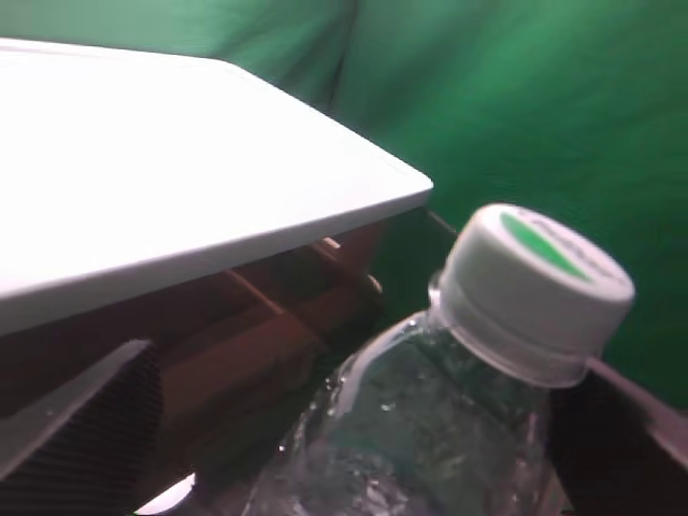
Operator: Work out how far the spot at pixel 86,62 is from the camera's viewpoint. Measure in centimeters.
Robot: 35.9 centimeters
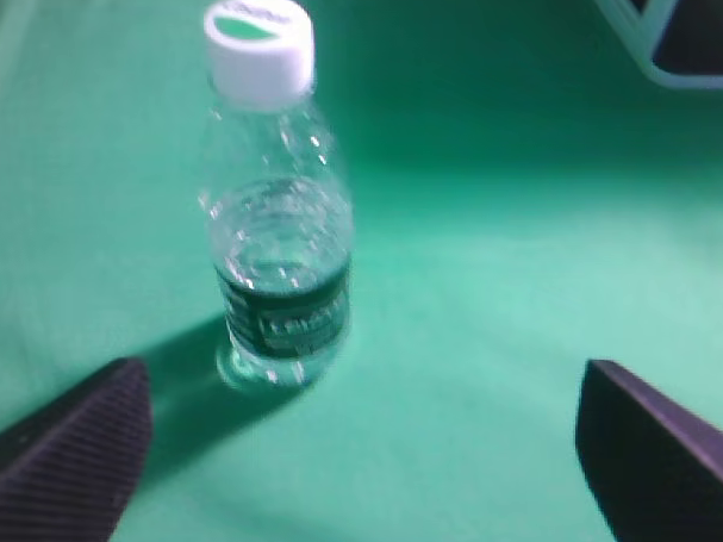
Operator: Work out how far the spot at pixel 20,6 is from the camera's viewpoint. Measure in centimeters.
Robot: 49.2 centimeters
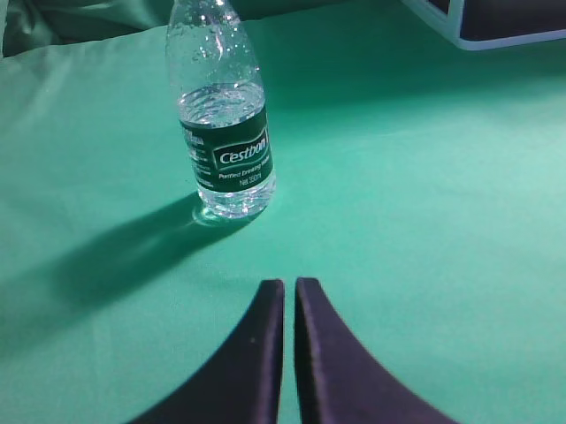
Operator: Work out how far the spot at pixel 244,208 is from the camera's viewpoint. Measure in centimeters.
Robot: 31.9 centimeters
